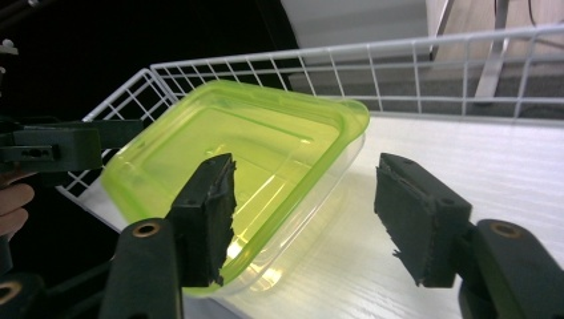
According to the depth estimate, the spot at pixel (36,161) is 16.0 cm from the camera.
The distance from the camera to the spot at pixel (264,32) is 131.0 cm.
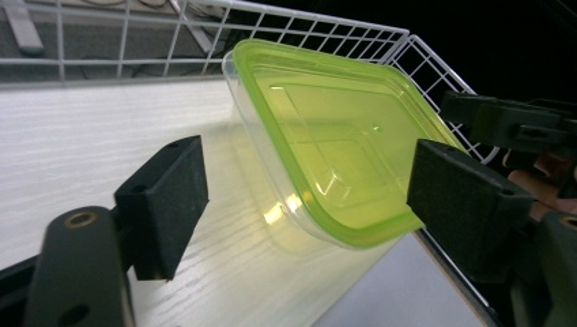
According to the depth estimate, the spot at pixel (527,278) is 7.1 cm from the camera.
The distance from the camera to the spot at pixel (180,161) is 8.9 cm.
